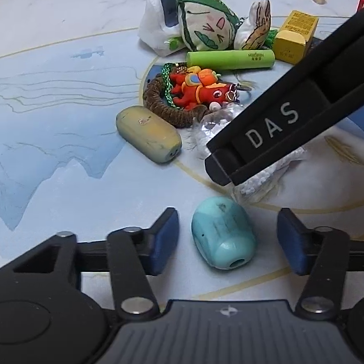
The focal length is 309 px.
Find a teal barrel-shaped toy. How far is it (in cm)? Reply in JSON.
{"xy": [223, 239], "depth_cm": 14.5}
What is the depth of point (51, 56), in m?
0.279
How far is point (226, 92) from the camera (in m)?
0.225
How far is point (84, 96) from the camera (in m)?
0.238
